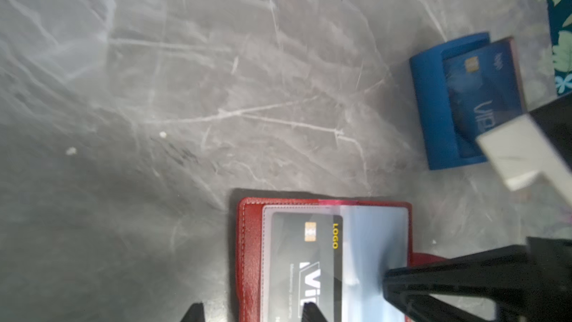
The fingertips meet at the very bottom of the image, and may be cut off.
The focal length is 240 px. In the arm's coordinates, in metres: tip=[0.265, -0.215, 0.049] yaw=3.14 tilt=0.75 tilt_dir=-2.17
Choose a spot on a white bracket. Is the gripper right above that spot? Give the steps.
White bracket: at (519, 156)
Spot straight below the gripper: (218, 288)
Offset right in the image ≈ 0.118 m
Offset up in the image ≈ 0.062 m
Image right, in the arm's axes = (cos(yaw), sin(yaw)) = (cos(3.14), sin(3.14)) = (-1.000, 0.002)
Image up, in the arm's axes = (-sin(yaw), cos(yaw)) = (-0.002, -1.000)
Move = offset right * image right + offset up * image up = 0.118 * (-1.000, 0.002) + 0.062 * (-0.002, -1.000) = (-0.118, -0.062) m
New position = tip + move = (0.265, -0.215) + (-0.118, -0.062) = (0.147, -0.277) m
Length of the move = sqrt((-0.118)^2 + (-0.062)^2) = 0.133 m
Lined up (within 0.02 m)? 0.133 >= 0.02, so no
